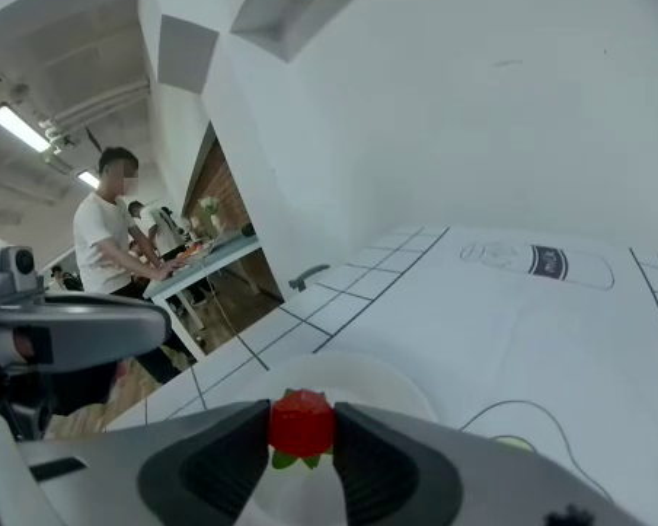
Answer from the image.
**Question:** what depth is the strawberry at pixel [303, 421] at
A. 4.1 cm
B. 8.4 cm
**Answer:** B

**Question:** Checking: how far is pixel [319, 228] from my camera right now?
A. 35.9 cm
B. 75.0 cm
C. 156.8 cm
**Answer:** B

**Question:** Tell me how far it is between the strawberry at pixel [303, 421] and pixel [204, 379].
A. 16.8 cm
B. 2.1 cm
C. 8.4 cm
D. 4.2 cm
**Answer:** A

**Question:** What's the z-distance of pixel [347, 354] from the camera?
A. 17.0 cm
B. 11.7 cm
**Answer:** A

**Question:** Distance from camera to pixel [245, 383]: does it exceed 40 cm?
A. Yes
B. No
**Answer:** B

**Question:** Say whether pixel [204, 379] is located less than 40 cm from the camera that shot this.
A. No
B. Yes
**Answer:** B

